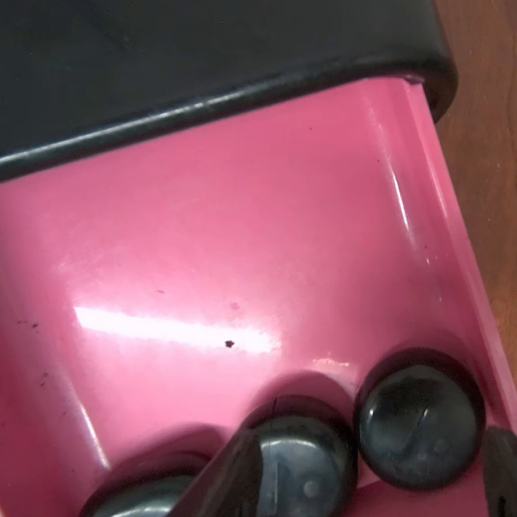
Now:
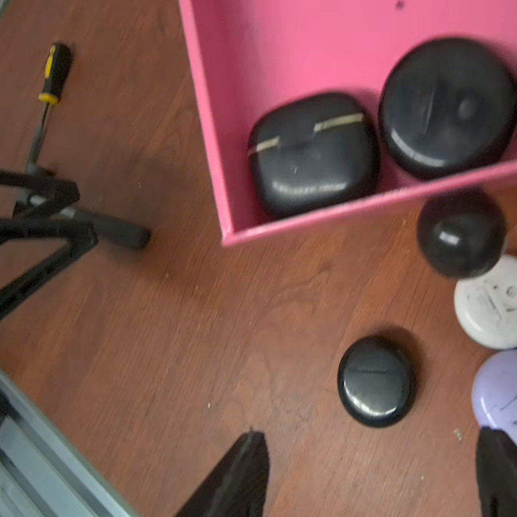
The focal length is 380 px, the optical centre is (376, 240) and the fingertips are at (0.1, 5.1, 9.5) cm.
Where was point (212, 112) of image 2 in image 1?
out of view
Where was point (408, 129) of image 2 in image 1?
[259, 513]
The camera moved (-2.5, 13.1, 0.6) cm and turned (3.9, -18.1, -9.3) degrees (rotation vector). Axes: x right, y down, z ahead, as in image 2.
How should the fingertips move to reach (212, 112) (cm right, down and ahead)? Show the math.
Same point in image 1: out of view, so can't triangulate
Depth by eye ≈ 14.5 cm
Right of the camera ≈ -6.2 cm
Down from the camera ≈ -4.5 cm
From the fingertips = (right, down, depth) − fingertips = (-6.2, -4.5, 14.5) − (0.1, 5.1, 9.5) = (-6.3, -9.6, 5.0) cm
Between the fingers? no
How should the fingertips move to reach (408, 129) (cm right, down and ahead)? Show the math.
Same point in image 1: (259, 513)
Lens distortion: small
With the camera's turn undone = (259, 513) rotated by (-3.9, 18.1, 9.3) degrees = (336, 522)
Disparity in y = 522 − 129 = 393 px
Pixels from centre = 522 − 240 = 282 px
Depth = (focal length × move down − pixels from centre × move ahead) ÷ disparity = (380 × 13.1 − 282 × 0.6) ÷ 393 = (4978 − 169.2) ÷ 393 = 4808.8 ÷ 393 = 12.2 cm
Right of the camera ≈ 1.0 cm
Down from the camera ≈ -3.3 cm
From the fingertips = (right, down, depth) − fingertips = (1.0, -3.3, 12.2) − (0.1, 5.1, 9.5) = (0.9, -8.4, 2.7) cm
Between the fingers? no
